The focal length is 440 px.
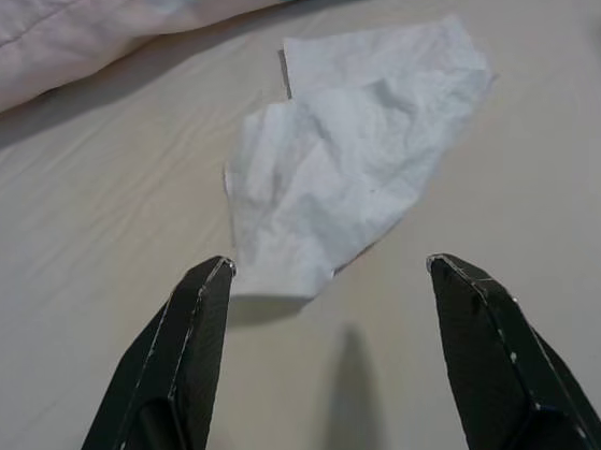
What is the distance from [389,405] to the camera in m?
0.143

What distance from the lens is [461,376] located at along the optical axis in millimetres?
89

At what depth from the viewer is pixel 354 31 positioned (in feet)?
0.756

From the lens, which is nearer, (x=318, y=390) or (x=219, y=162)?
(x=318, y=390)

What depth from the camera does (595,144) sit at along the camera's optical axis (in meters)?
0.185

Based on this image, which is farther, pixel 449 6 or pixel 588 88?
pixel 449 6

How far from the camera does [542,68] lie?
21.0 centimetres

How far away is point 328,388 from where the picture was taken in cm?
14.8

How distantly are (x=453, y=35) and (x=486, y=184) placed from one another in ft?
0.296

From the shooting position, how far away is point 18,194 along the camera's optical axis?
22.1 cm

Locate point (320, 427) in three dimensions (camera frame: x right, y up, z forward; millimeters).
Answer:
(7, -66, 143)

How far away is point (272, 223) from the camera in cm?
16.7

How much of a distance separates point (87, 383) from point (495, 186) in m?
0.176

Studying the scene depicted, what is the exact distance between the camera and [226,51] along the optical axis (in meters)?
0.241

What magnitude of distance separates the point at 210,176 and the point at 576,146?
0.159 m

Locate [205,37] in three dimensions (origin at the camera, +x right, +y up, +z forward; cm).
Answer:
(-5.2, 10.5, 24.5)

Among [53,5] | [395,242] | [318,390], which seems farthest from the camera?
[53,5]

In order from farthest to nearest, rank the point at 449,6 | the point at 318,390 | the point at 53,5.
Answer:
the point at 449,6 > the point at 53,5 > the point at 318,390

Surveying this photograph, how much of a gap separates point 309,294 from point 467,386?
0.074 m

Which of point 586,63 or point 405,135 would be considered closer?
point 405,135

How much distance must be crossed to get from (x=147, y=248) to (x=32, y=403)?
0.070 m

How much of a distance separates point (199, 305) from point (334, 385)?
81 mm

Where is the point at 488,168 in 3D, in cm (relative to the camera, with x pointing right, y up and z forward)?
(7.9, 2.4, 18.4)
